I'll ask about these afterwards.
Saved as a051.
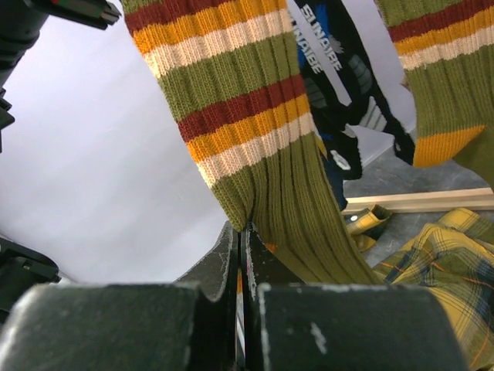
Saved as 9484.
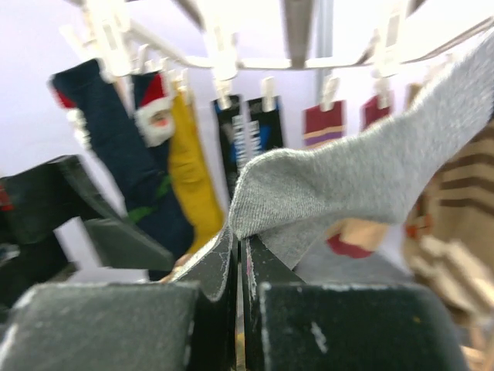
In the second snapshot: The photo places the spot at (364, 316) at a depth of 1.2 inches.
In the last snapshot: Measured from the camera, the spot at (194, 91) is 25.1 inches away.
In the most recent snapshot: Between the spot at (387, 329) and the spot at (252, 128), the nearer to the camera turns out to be the spot at (387, 329).
